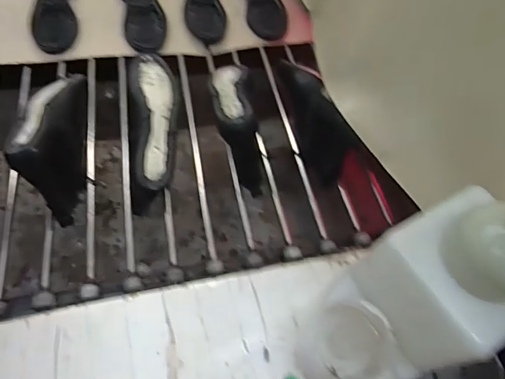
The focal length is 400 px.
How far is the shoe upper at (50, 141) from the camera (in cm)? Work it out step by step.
Edge pixels: (65, 77), (62, 226)
True size ~ 22.8 cm
Size in pixels = sqrt((65 - 62)**2 + (226 - 77)**2) = 149 px
Depth = focal length * true size / size in pixels = 400 * 22.8 / 149 = 61.2 cm
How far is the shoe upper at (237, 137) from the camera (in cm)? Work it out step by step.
Edge pixels: (228, 65), (252, 197)
True size ~ 22.3 cm
Size in pixels = sqrt((252 - 228)**2 + (197 - 65)**2) = 134 px
Depth = focal length * true size / size in pixels = 400 * 22.3 / 134 = 66.6 cm
